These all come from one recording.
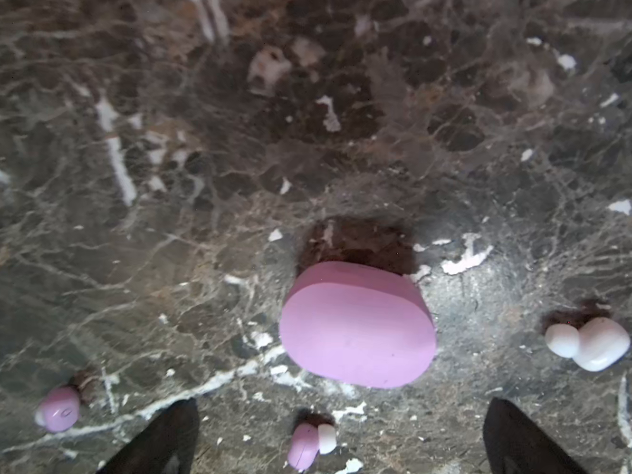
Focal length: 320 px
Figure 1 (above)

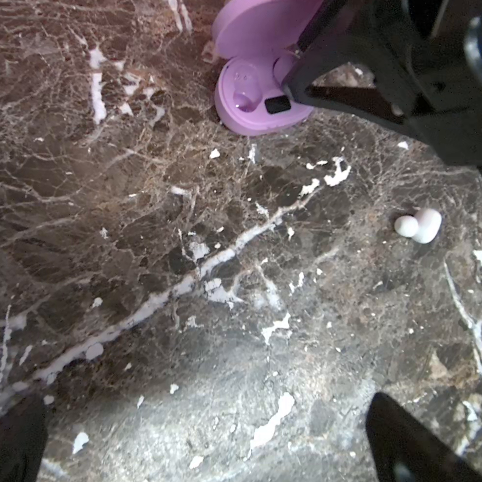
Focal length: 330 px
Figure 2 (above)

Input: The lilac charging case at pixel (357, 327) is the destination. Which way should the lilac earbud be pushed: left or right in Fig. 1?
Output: right
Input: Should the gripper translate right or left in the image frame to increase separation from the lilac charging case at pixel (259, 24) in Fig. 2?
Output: left
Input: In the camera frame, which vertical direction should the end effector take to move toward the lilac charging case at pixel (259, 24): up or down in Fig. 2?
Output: up
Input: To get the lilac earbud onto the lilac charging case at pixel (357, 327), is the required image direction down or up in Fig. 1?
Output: up
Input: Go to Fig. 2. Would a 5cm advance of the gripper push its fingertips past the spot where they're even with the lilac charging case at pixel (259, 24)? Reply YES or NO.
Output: NO
